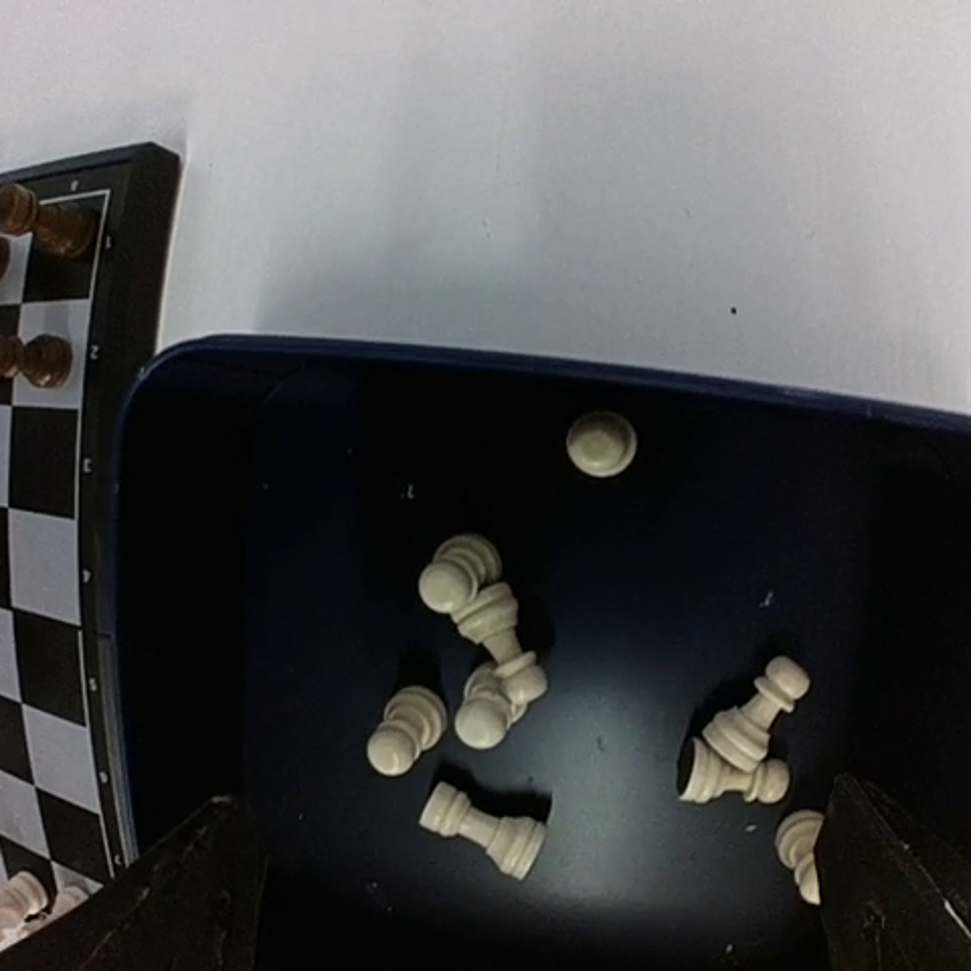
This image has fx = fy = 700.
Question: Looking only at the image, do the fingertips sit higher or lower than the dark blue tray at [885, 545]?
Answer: lower

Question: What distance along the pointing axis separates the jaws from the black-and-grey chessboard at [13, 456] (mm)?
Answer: 98 mm

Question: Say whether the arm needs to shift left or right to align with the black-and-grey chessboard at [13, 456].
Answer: left

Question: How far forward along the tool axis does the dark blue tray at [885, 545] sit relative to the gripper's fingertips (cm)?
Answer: 7.3 cm

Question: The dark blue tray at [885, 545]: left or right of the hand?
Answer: right

